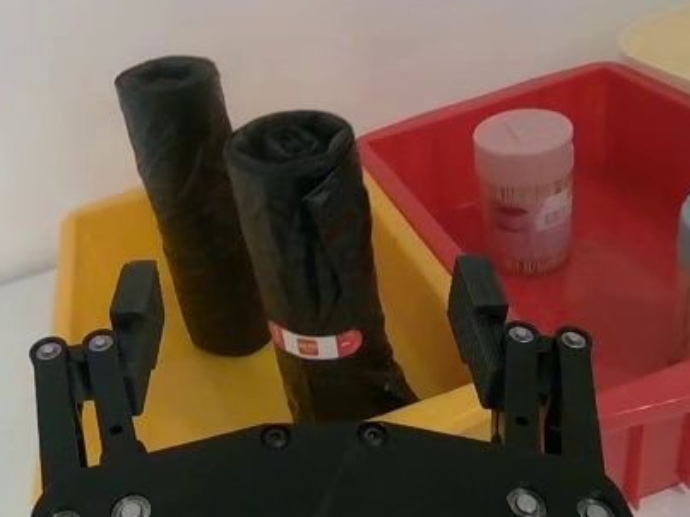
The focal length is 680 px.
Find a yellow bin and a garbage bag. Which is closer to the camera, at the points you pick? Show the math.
Yellow bin: at (103, 240), depth: about 40.9 cm
Garbage bag: at (321, 247), depth: about 20.4 cm
Comparison: 20.4 < 40.9
Answer: garbage bag
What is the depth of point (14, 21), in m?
0.427
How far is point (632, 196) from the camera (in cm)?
40.5
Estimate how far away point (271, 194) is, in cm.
19.8
